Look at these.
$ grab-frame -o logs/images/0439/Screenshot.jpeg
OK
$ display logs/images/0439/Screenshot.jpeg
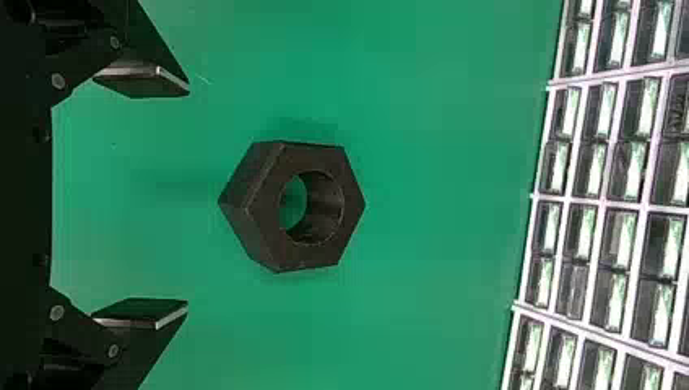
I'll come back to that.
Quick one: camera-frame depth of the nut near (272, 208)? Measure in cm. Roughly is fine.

About 22 cm

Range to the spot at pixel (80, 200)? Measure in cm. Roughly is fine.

About 21 cm

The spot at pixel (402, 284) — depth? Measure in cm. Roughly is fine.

About 37 cm

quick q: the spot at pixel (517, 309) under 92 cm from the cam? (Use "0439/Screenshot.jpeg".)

Yes

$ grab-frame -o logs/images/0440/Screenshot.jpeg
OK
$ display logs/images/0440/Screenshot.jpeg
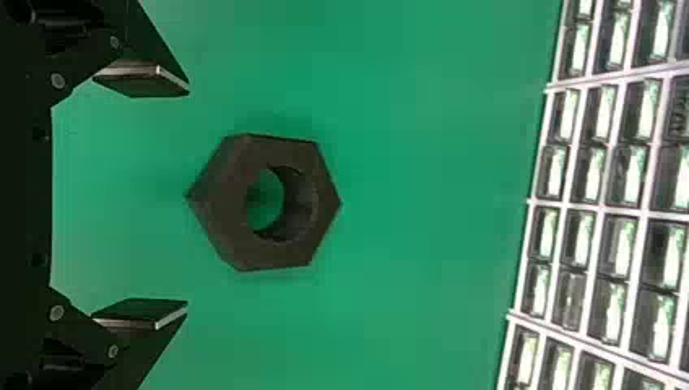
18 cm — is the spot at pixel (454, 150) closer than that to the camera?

No

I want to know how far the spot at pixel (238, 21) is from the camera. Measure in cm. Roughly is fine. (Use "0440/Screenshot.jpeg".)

About 25 cm

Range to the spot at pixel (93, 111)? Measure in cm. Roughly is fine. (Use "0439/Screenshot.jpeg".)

About 21 cm

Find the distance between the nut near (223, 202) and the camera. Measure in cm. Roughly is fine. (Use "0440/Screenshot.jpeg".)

About 21 cm

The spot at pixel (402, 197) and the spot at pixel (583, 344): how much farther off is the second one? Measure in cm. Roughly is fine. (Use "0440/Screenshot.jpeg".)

About 7 cm

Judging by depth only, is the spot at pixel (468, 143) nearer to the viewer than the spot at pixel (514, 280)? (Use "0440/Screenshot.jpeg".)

Yes

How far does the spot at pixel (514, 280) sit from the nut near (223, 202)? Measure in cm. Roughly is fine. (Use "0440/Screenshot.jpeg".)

About 45 cm

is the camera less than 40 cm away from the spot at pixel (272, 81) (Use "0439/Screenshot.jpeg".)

Yes

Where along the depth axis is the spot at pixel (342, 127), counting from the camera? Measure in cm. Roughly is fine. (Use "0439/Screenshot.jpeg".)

About 31 cm

